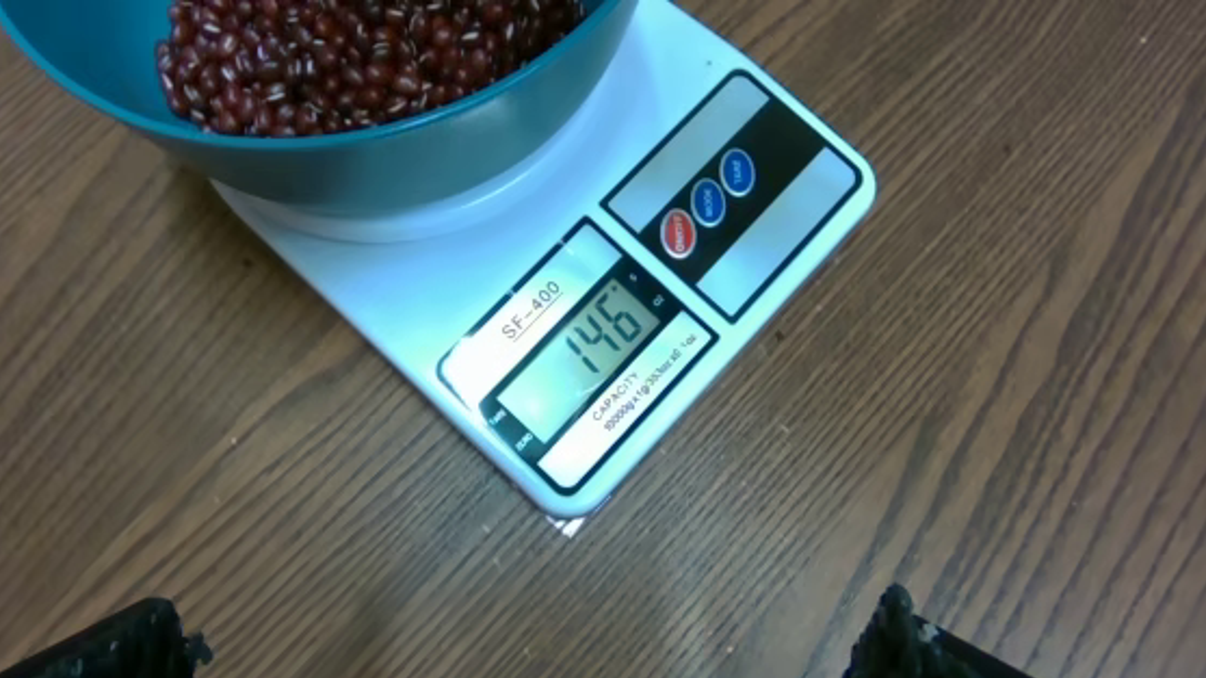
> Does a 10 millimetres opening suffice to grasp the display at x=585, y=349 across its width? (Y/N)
N
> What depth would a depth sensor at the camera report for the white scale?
The camera is 214 millimetres from the white scale.
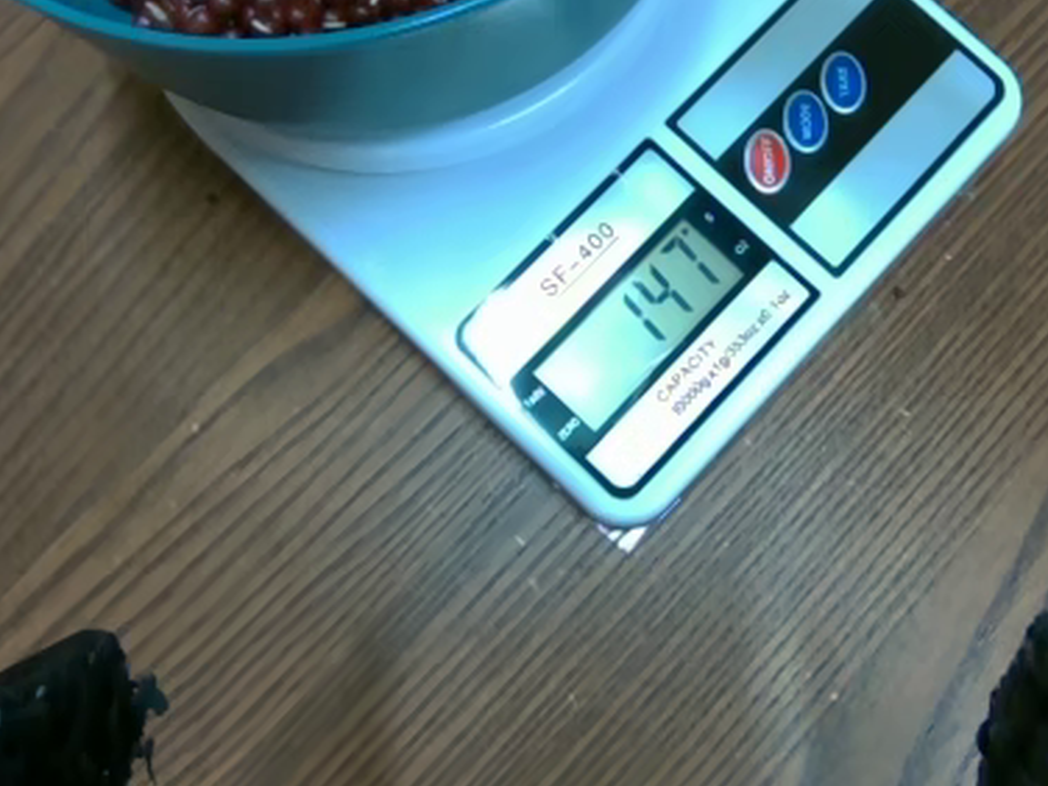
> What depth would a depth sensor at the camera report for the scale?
The camera is 214 millimetres from the scale.
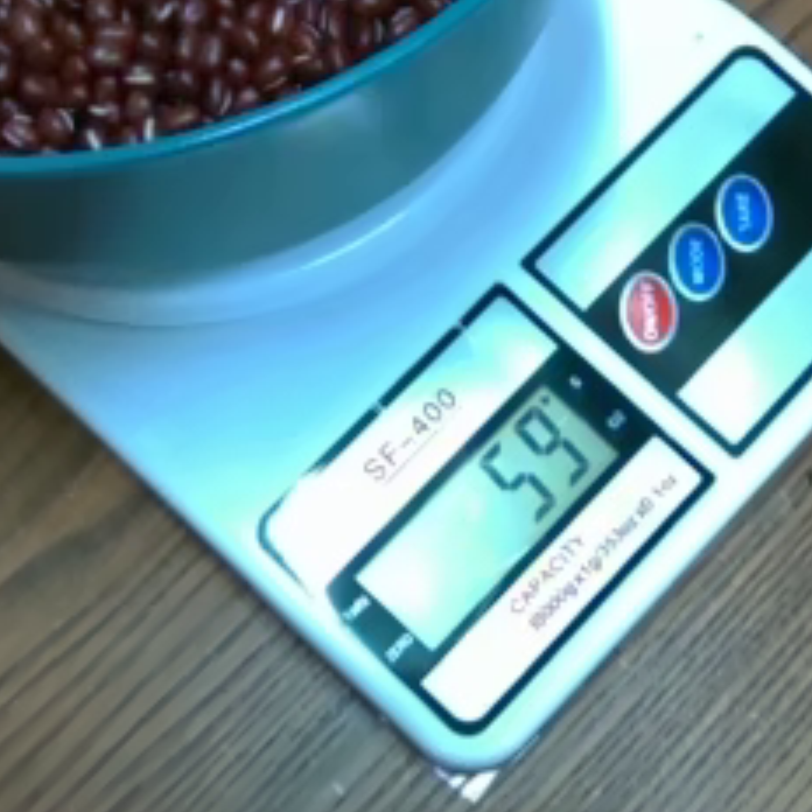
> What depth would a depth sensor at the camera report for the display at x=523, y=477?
The camera is 211 millimetres from the display at x=523, y=477.
